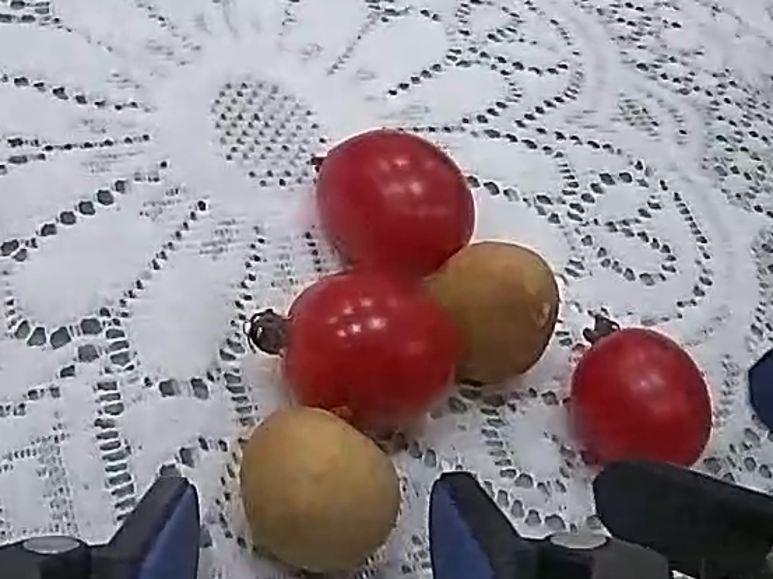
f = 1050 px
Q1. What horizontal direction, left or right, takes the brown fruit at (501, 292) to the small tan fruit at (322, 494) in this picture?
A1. Left

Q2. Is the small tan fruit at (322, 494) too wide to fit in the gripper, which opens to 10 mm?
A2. Yes

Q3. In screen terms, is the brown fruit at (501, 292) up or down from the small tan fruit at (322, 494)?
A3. Up

